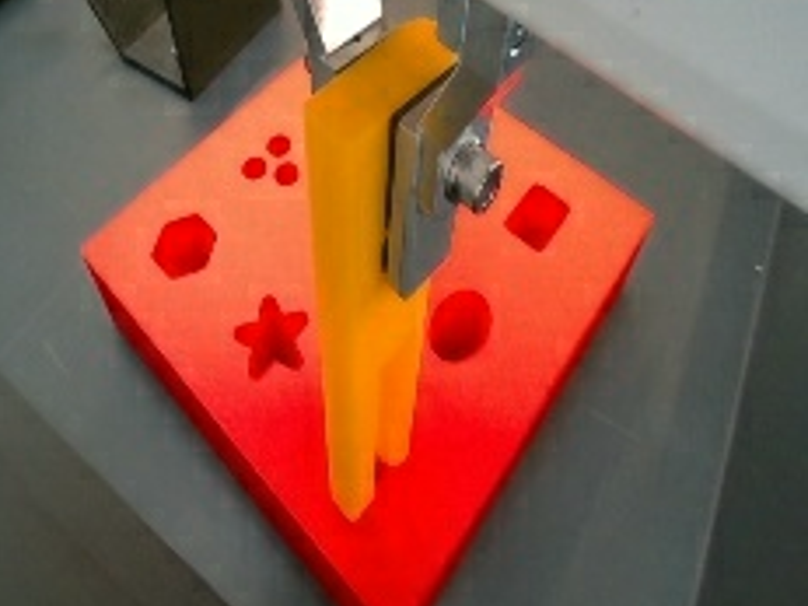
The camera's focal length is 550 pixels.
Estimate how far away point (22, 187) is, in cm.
39.7
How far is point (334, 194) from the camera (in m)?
0.122
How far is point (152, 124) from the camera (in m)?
0.424
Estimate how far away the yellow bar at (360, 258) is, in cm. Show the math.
Real size ≈ 13.2 cm
Edges: (334, 494), (384, 44)
Size in pixels = √((384 − 334)² + (494 − 44)²) = 453 px
Depth = focal length × real size ÷ size in pixels = 550 × 13.2 ÷ 453 = 16.0 cm
